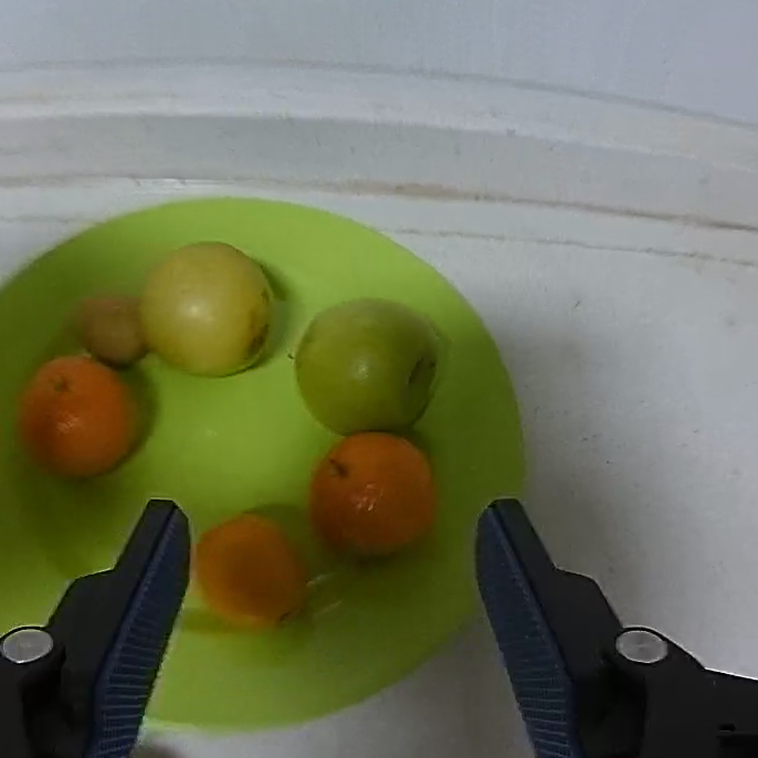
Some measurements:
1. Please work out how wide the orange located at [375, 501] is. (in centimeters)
3.9 cm.
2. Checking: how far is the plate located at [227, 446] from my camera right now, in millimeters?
245 mm.
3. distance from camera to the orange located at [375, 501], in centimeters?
20.0 cm.
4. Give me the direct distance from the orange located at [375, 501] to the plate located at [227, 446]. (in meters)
0.069 m.
